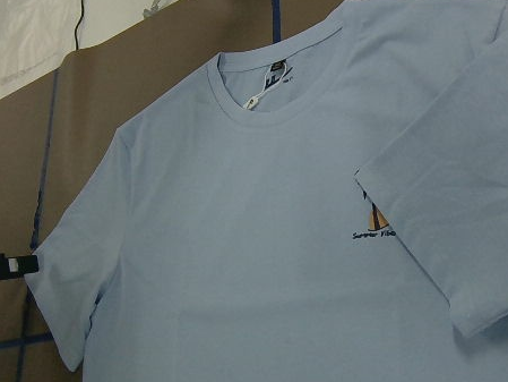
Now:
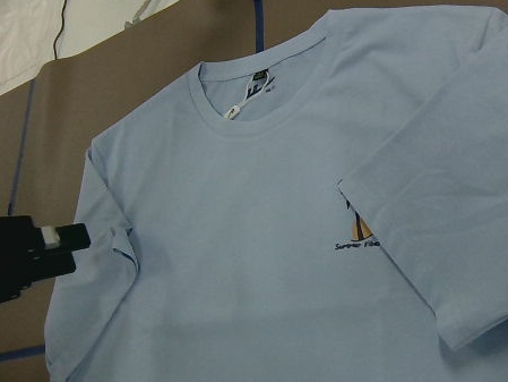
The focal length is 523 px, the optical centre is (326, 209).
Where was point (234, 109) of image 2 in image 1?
[253, 100]
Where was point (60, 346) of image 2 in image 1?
[92, 329]
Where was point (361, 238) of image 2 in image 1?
[377, 228]
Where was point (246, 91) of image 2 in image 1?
[264, 81]
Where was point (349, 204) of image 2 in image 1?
[365, 194]
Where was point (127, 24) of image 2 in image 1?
[146, 12]
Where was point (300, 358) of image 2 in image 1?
[319, 343]
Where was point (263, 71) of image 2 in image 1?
[280, 62]
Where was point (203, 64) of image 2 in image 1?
[221, 54]
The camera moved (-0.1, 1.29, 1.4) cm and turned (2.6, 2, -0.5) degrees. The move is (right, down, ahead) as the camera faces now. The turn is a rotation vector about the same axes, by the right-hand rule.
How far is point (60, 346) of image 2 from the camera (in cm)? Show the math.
Same point in image 1: (92, 329)
Lens distortion: small
Without the rotation = (92, 329) rotated by (-2.6, -2, 0.5) degrees = (66, 354)
Shift in y = 354 − 346 = 8 px, too small to triangulate
Depth ≈ 55.4 cm
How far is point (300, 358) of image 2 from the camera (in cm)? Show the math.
Same point in image 1: (319, 343)
Lens distortion: small
Without the rotation = (319, 343) rotated by (-2.6, -2, 0.5) degrees = (299, 369)
Shift in y = 369 − 358 = 11 px
Pixels from centre = 369 − 209 = 160 px
Depth = (focal length × move down − pixels from centre × move ahead) / shift = (523 × 1.29 − 160 × 1.4) / 11 = (674.67 − 224) / 11 = 450.67 / 11 = 41.0 cm
